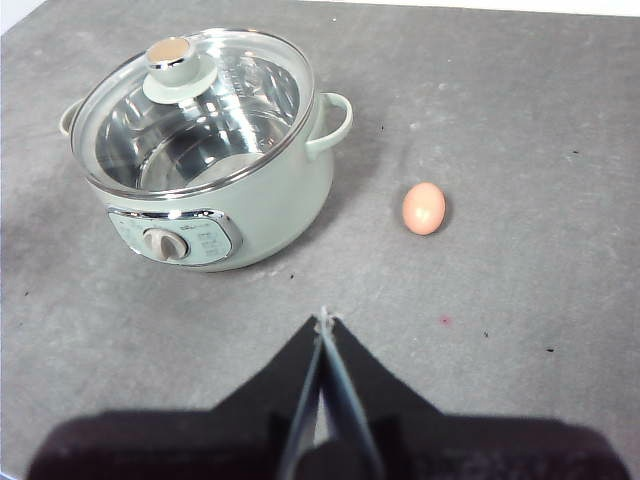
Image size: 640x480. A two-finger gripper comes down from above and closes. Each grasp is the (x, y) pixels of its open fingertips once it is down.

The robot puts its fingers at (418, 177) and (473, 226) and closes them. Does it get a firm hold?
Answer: No

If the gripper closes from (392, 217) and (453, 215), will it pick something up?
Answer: Yes

